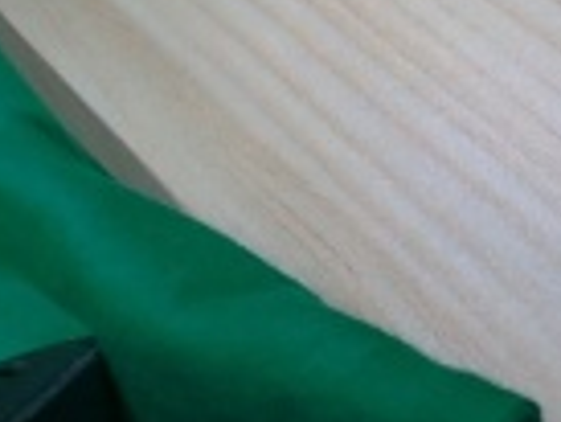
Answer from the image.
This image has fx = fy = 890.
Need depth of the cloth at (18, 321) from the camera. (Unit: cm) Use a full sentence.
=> The camera sees the cloth at (18, 321) at a depth of 10.7 cm.
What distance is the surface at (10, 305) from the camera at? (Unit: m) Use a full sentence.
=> The surface at (10, 305) appears at a camera distance of 0.109 m.
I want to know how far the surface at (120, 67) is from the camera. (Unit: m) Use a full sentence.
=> The range from the camera to the surface at (120, 67) is 0.153 m.
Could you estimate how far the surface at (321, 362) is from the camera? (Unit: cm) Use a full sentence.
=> The camera is separated from the surface at (321, 362) by 9.0 cm.
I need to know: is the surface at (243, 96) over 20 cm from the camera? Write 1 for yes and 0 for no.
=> 0
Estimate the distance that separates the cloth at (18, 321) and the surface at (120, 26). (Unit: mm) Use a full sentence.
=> A straight line from the cloth at (18, 321) to the surface at (120, 26) would be 67 mm long.
